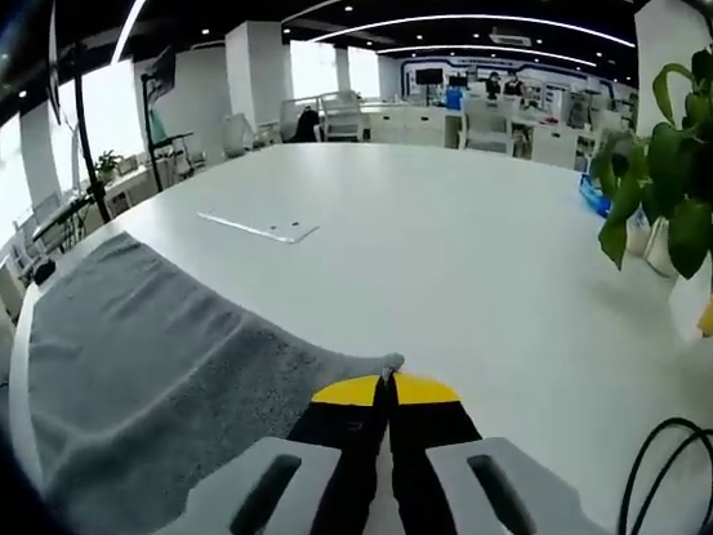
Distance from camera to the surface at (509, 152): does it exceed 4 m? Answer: no
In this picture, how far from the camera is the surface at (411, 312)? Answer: 0.22 m
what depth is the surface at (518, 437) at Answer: 0.12 m
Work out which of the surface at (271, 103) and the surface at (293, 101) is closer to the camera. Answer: the surface at (293, 101)
